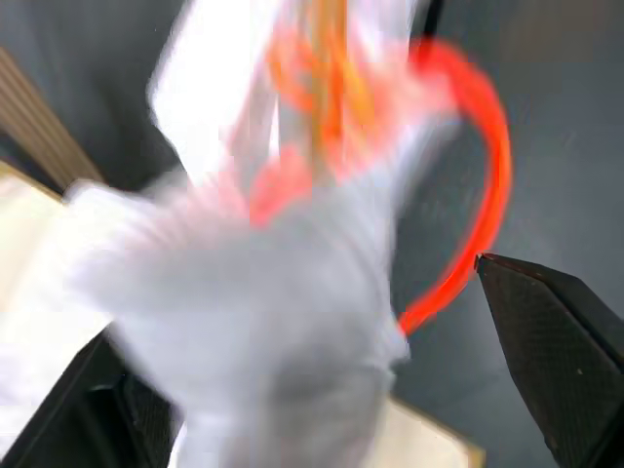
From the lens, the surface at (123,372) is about 6.9 cm away.
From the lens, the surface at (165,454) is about 7.4 cm away.
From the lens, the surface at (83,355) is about 6.9 cm away.
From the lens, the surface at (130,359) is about 7.2 cm away.
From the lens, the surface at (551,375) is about 7.5 cm away.
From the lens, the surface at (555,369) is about 7.3 cm away.
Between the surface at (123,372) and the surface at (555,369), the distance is 8.1 cm.
